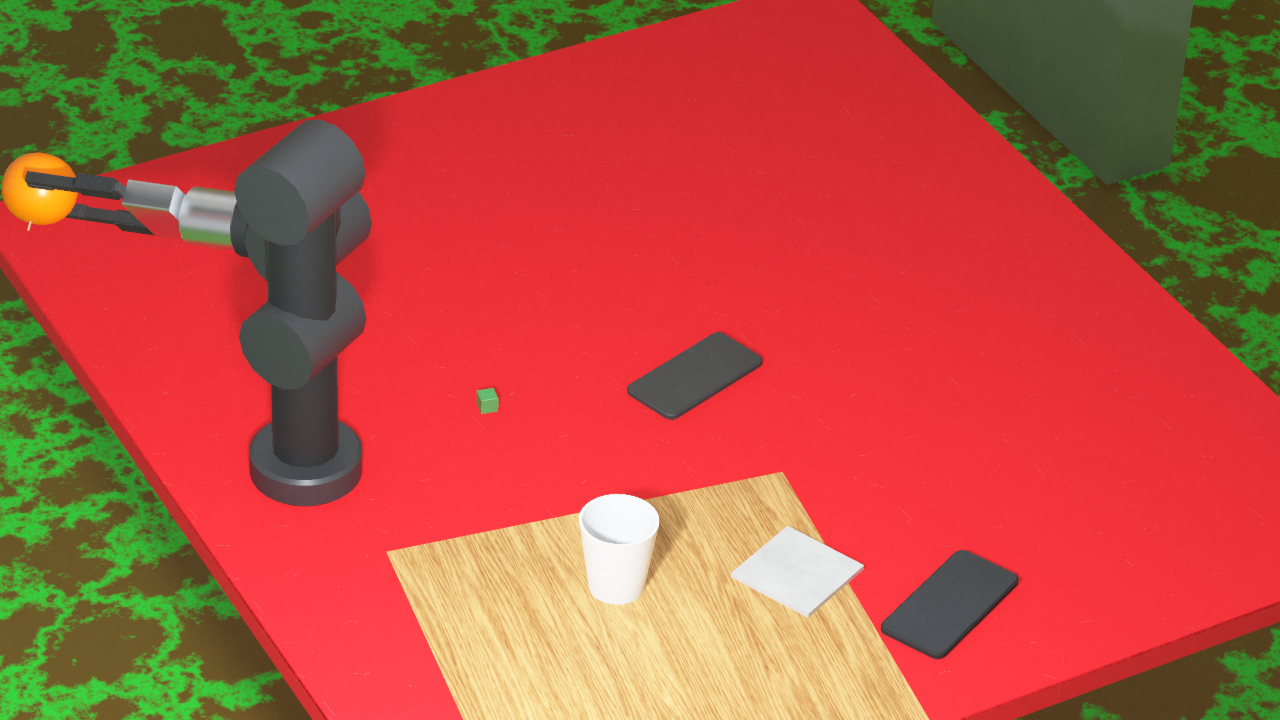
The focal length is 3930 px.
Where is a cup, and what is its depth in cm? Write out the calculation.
Location: (617, 546)
Edge pixels: (619, 494), (619, 603)
Apparent size = 603 - 494 = 109 px
Actual size ~ 10.8 cm
Depth = focal length * actual size / apparent size = 3930 * 10.8 / 109 = 389.4 cm
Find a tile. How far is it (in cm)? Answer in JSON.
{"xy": [797, 571], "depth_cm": 394.7}
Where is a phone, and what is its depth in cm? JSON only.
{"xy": [949, 604], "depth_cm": 391.3}
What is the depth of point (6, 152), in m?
5.564
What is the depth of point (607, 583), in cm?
388.7
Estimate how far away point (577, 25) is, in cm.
587.4
